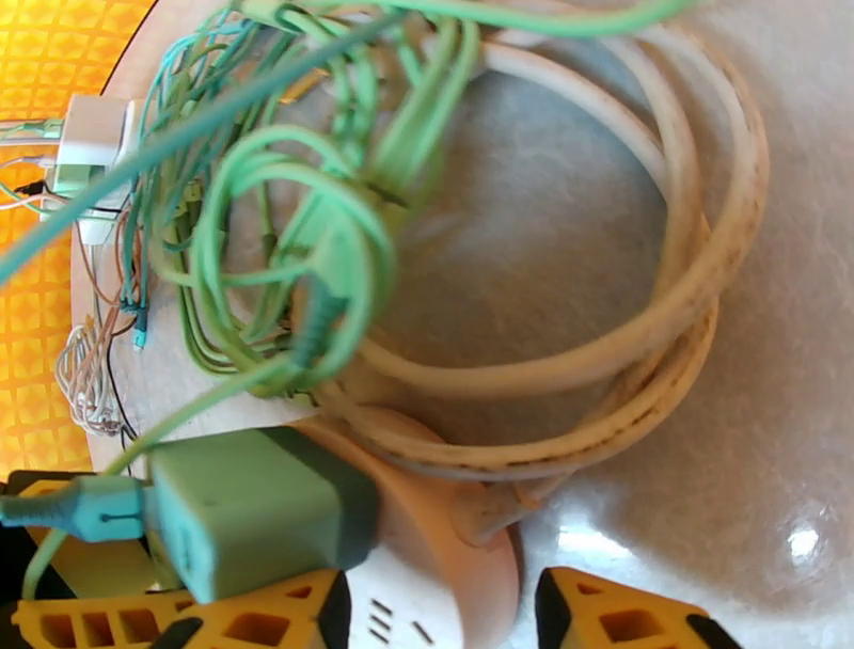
Drawing a vertical divider line midway between the teal plug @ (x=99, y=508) and the teal adapter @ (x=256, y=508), which side of it is the teal plug on, right or left?
(1) left
(2) right

1

Would pushing the teal plug toward the gripper mean moving it rightward in the camera's view?
(1) yes
(2) no

1

Would a gripper entering from the left border of the photo reach the teal adapter sooner than one entering from the right border?
(1) no
(2) yes

2

